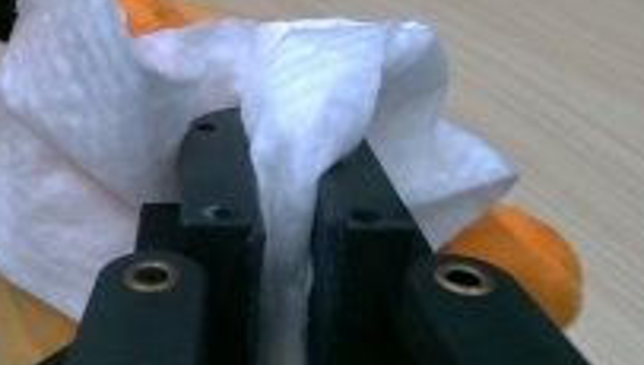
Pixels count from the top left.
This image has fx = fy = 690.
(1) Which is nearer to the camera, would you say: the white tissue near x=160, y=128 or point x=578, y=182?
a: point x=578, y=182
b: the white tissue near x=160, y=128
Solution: b
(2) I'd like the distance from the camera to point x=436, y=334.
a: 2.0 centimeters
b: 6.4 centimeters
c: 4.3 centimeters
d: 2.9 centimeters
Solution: b
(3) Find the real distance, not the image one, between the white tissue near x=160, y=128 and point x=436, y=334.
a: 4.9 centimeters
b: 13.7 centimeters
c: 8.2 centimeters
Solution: a
